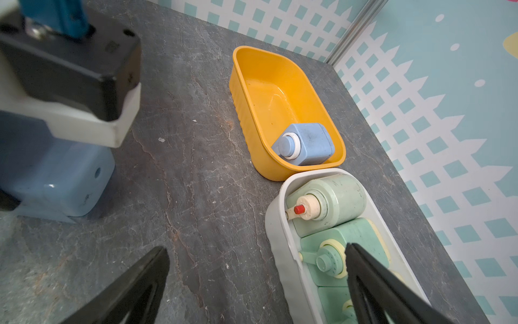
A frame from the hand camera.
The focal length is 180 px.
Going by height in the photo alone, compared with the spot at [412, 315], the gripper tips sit higher.
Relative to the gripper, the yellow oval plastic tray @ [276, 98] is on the right.
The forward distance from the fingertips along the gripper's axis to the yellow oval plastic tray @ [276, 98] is 349 millimetres.
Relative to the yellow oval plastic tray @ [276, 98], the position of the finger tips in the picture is lower.
